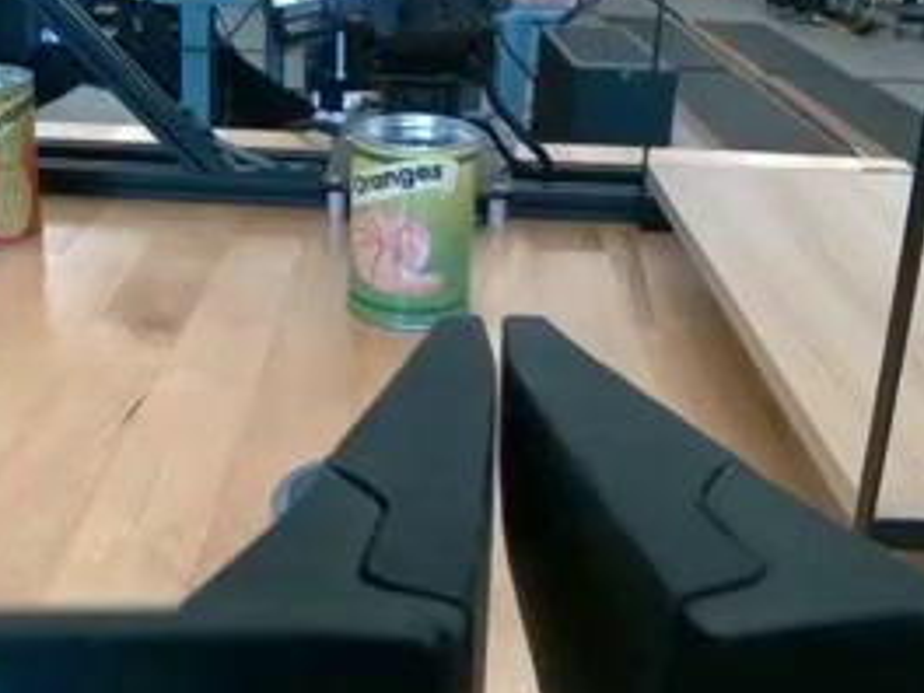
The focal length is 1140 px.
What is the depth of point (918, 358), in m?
0.479
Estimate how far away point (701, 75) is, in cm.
479.8
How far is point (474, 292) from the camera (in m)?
0.645
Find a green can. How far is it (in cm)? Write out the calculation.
Location: (414, 152)
Opposite edges: (351, 224), (470, 224)
Span in pixels = 470 − 351 = 119 px
True span ≈ 6.2 cm
Depth = focal length × true span ÷ span in pixels = 1140 × 6.2 ÷ 119 = 59.4 cm
